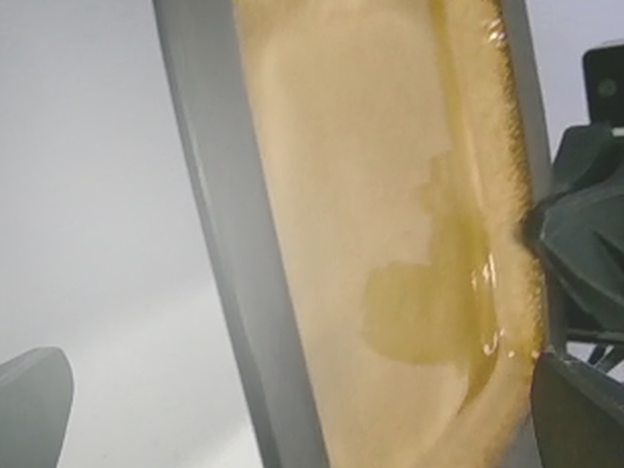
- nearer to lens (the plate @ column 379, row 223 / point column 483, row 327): the plate @ column 379, row 223
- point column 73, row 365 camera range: 29.8 cm
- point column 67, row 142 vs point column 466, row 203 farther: point column 67, row 142
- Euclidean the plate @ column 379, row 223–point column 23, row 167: 14.6 cm
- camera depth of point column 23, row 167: 28.4 cm
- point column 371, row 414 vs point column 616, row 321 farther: point column 616, row 321
